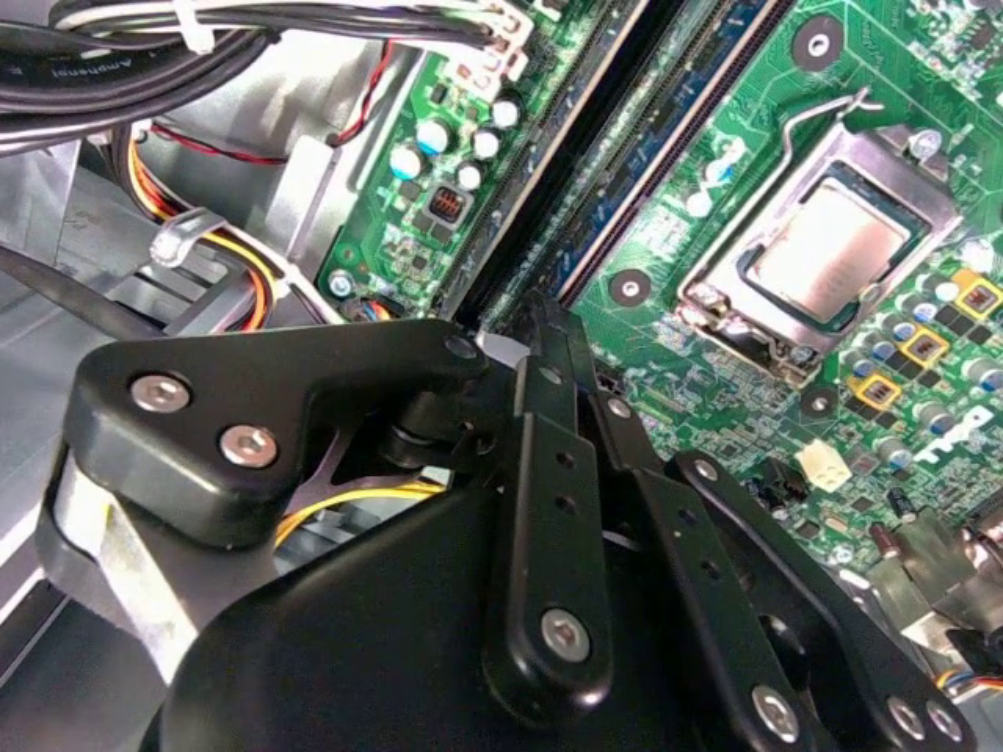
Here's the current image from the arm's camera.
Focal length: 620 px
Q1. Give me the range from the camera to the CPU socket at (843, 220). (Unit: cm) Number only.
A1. 16.3

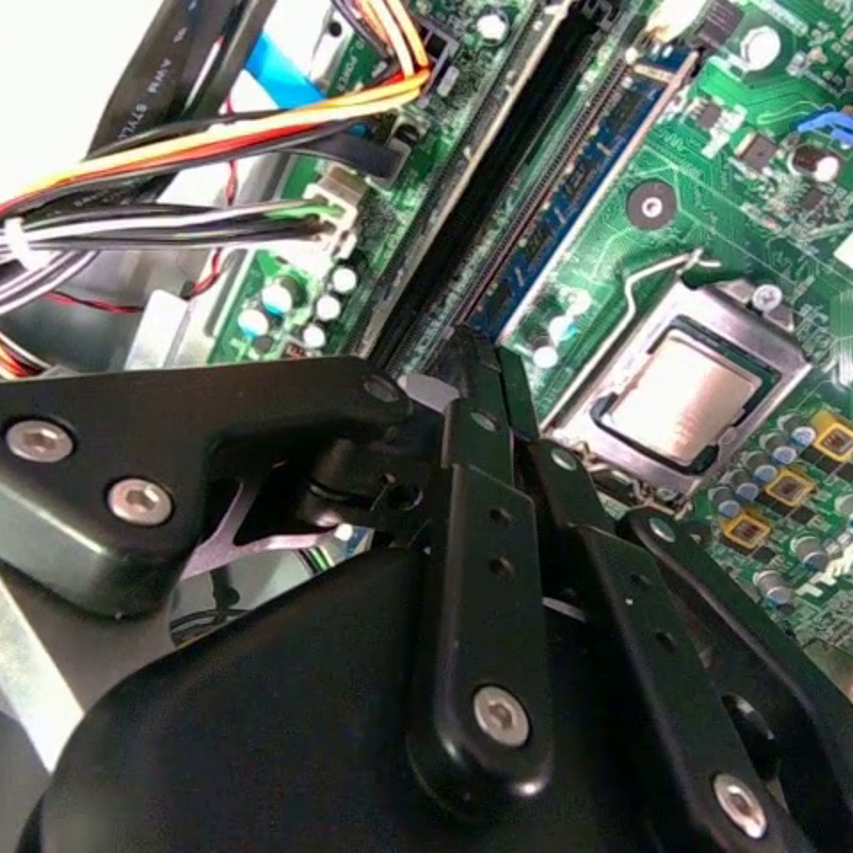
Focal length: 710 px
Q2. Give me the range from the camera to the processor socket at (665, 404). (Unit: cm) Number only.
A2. 19.2

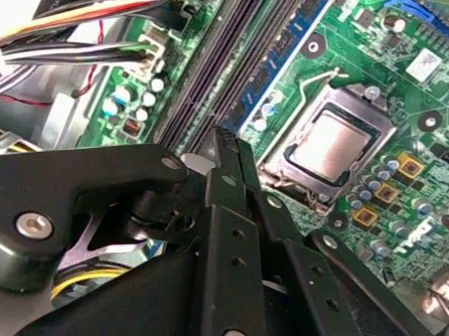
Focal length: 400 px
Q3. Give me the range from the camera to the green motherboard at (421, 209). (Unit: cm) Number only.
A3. 22.8

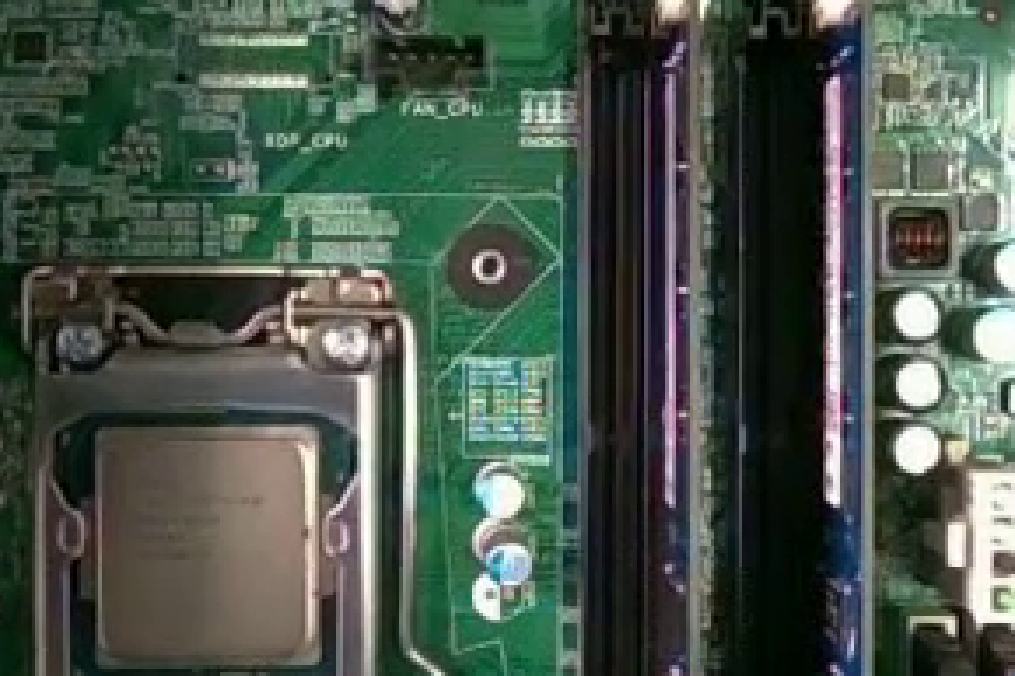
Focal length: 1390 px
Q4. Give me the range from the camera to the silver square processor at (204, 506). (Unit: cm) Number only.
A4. 18.6

